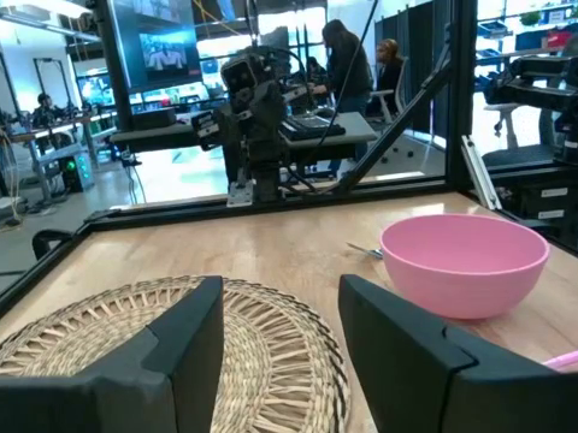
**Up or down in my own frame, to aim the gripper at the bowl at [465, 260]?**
Down.

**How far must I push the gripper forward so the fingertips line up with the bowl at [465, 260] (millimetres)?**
314 mm.

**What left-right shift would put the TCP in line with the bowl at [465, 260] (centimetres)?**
24.8 cm to the right.

